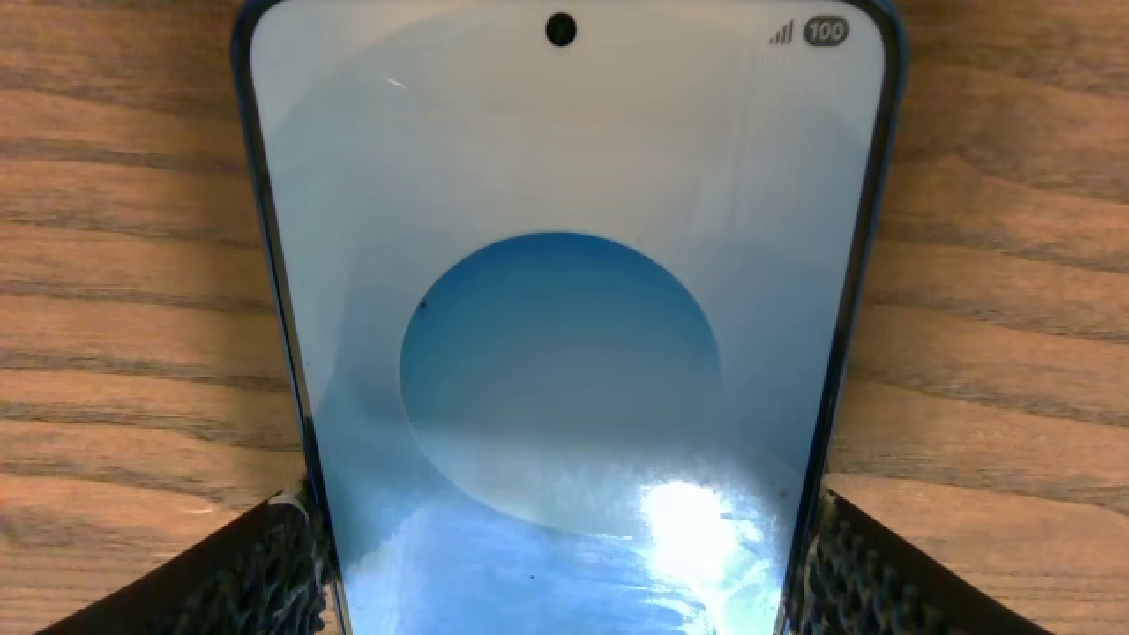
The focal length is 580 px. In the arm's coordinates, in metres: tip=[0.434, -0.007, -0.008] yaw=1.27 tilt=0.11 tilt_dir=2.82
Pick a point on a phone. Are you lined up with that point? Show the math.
Phone: pixel (570, 175)
Going straight down, the gripper lands at: (564, 520)
Gap right in the image ~ 0.000 m
Gap up in the image ~ 0.057 m
Image right, in the arm's axes = (cos(yaw), sin(yaw)) = (cos(1.27), sin(1.27)) = (0.296, 0.955)
Image up, in the arm's axes = (-sin(yaw), cos(yaw)) = (-0.955, 0.296)
Move = gap right * image right + gap up * image up = 0.000 * (0.296, 0.955) + 0.057 * (-0.955, 0.296) = (-0.054, 0.017) m
Goal = tip + move = (0.434, -0.007) + (-0.054, 0.017) = (0.380, 0.010) m
Distance to move = sqrt((-0.054)**2 + 0.017**2) = 0.057 m
Lined up (within 0.02 m)? 0.057 >= 0.02, so no
